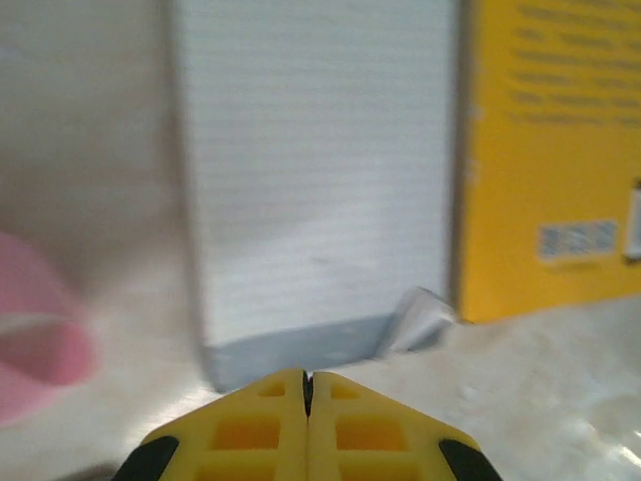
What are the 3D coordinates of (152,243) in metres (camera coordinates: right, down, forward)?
(-0.055, 0.001, 0.134)

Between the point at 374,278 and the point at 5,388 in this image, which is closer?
the point at 5,388

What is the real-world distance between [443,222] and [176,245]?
103 mm

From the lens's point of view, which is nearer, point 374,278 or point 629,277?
point 374,278

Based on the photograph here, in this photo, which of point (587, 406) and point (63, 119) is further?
point (587, 406)

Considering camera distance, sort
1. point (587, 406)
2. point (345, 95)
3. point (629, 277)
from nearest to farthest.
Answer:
point (345, 95) → point (629, 277) → point (587, 406)

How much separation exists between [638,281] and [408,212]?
120mm

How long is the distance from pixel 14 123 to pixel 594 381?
0.275 metres

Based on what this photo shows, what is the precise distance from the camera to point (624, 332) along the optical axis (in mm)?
223

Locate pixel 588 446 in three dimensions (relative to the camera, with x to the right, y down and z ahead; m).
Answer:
(0.145, 0.111, 0.231)

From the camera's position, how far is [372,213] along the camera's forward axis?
16.0 centimetres

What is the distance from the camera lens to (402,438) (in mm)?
67

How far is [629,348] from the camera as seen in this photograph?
0.227 meters

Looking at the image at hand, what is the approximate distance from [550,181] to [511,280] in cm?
4.1

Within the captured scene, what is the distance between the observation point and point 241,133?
138mm

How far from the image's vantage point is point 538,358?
0.205 metres

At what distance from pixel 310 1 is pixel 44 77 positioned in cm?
8.5

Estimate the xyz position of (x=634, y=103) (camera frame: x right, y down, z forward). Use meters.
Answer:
(0.128, -0.056, 0.174)

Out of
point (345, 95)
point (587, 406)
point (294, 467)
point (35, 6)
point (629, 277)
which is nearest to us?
point (294, 467)

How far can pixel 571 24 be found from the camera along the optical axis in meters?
0.155

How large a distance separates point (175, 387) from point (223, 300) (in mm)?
35

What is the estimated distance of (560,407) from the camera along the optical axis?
217 mm

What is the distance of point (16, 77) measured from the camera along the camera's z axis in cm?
11.4
